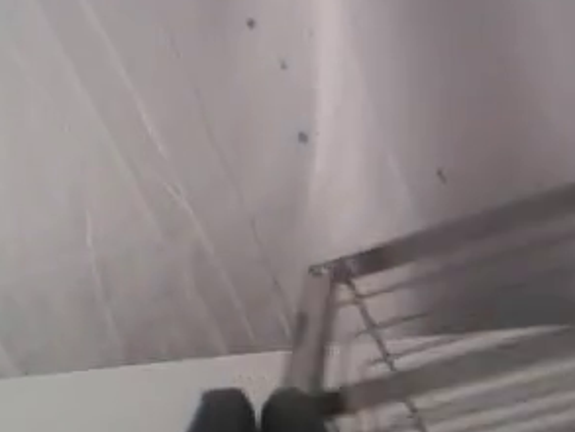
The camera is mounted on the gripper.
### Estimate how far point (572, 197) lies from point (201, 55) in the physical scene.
30.9 centimetres.

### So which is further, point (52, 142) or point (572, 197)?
Point (52, 142).

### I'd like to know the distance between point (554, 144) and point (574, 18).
9.7 centimetres.

